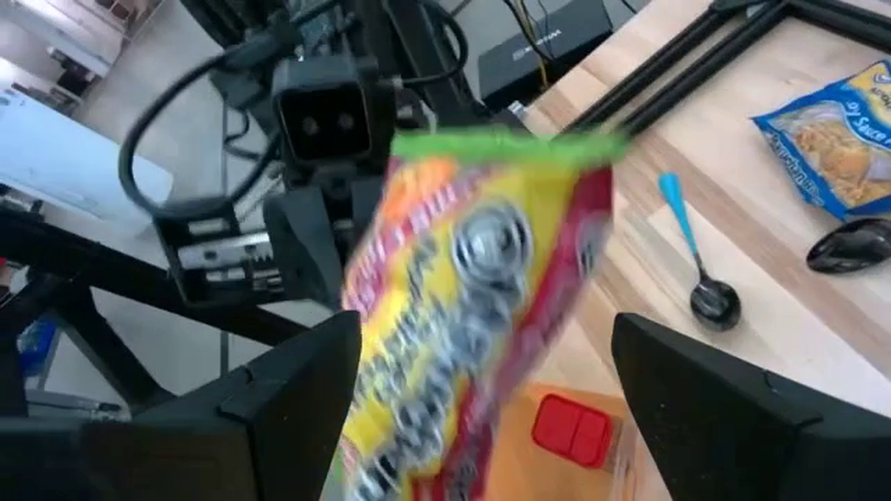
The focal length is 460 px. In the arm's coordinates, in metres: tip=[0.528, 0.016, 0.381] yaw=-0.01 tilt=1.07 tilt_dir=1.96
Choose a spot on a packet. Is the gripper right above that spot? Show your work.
Packet: at (482, 279)
Spot straight below the gripper: (513, 345)
Error right in the picture ≈ -0.002 m
Error up in the picture ≈ 0.015 m
Picture right, in the arm's axes = (cos(yaw), sin(yaw)) = (cos(-0.01), sin(-0.01)) = (1.000, -0.010)
Picture up, in the arm's axes = (-sin(yaw), cos(yaw)) = (0.010, 1.000)
Move = error right * picture right + error up * picture up = -0.002 * (1.000, -0.010) + 0.015 * (0.010, 1.000) = (-0.002, 0.015) m
New position = tip + move = (0.528, 0.016) + (-0.002, 0.015) = (0.526, 0.031) m
Distance to move = sqrt((-0.002)^2 + 0.015^2) = 0.015 m
Lined up (within 0.02 m)? 0.015 < 0.02, so yes
